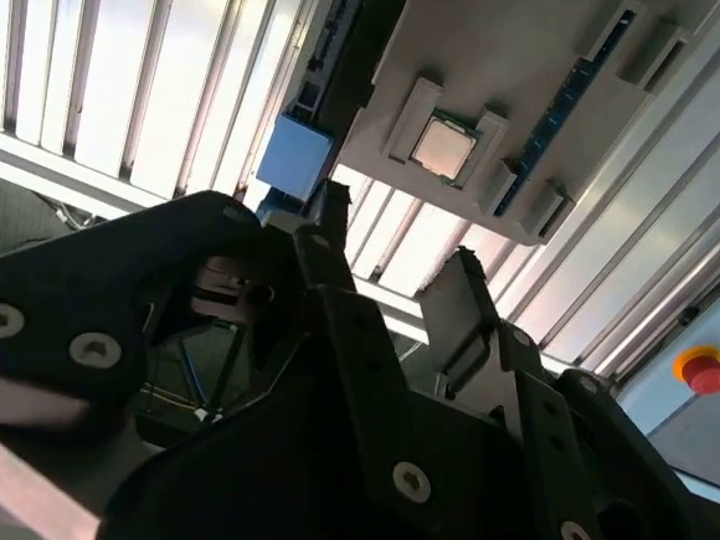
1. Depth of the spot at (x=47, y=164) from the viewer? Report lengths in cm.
around 35.1 centimeters
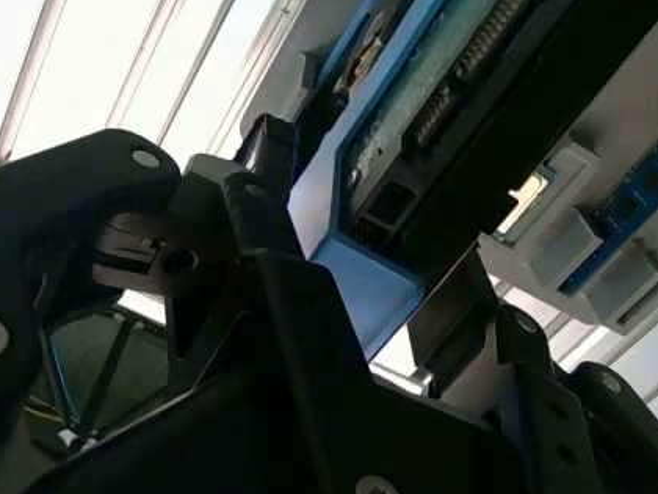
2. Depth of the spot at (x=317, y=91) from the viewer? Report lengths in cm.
around 21.4 centimeters
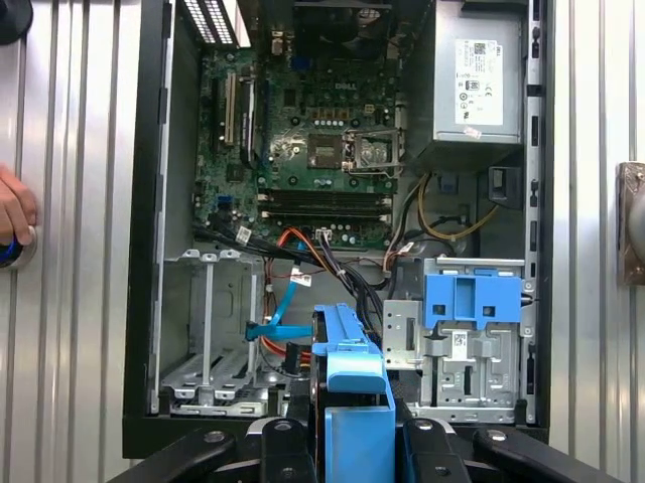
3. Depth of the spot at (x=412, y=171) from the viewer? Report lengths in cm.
around 47.8 centimeters
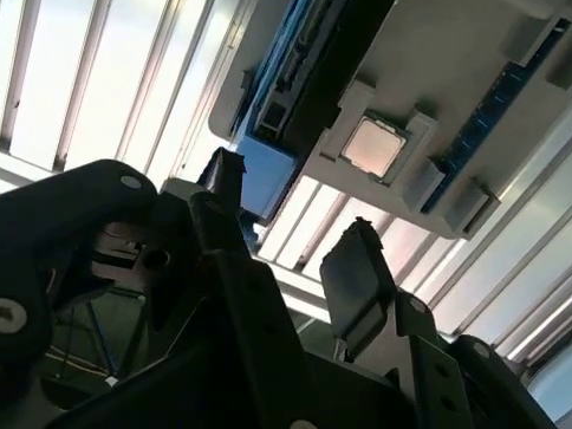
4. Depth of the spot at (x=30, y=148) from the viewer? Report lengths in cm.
around 33.0 centimeters
